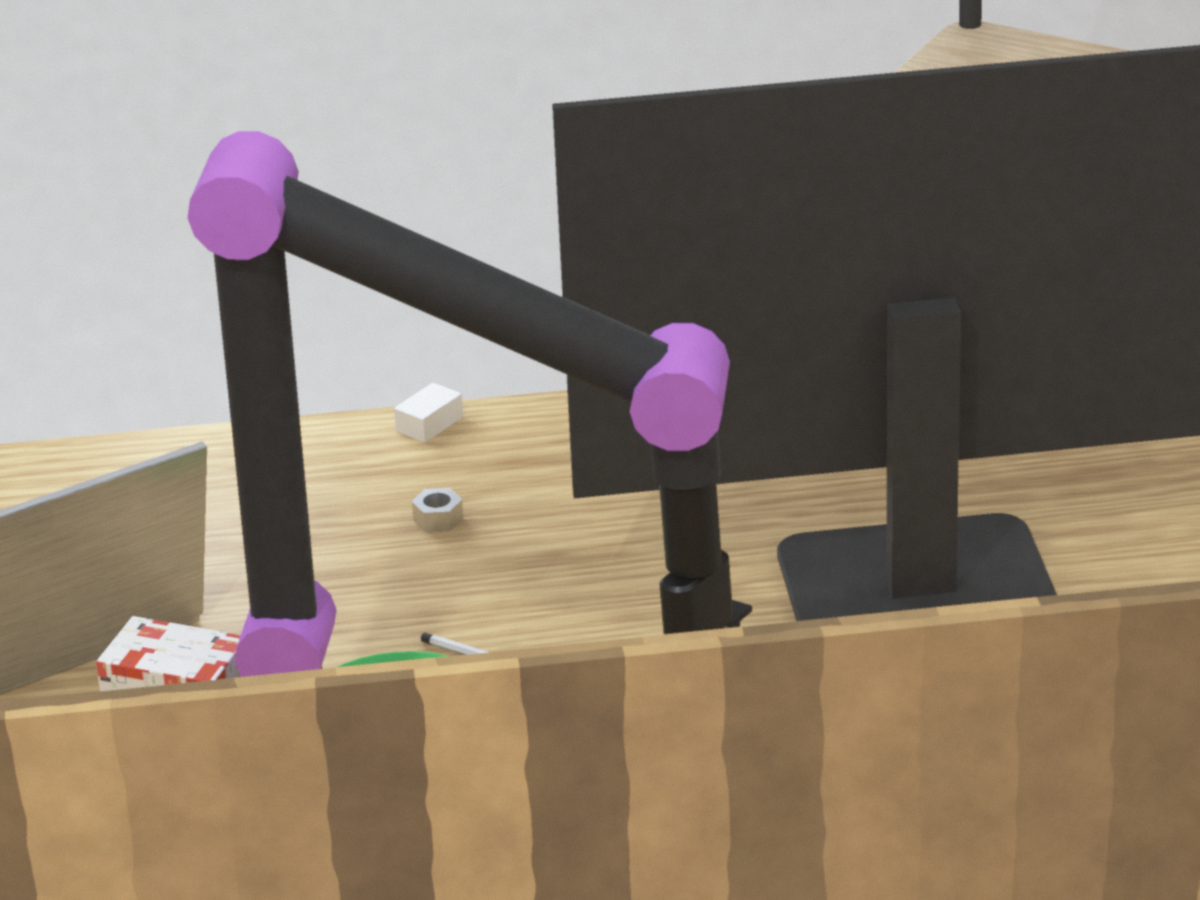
the nut at (x=437, y=509) or point (x=104, y=65) nearer camera: the nut at (x=437, y=509)
point (x=329, y=556) depth value: 9.8ft
estimated depth of the monitor at (x=899, y=290): 9.1ft
nearer of point (x=423, y=866) and the block at (x=428, y=412): point (x=423, y=866)
depth at point (x=860, y=135): 8.8ft
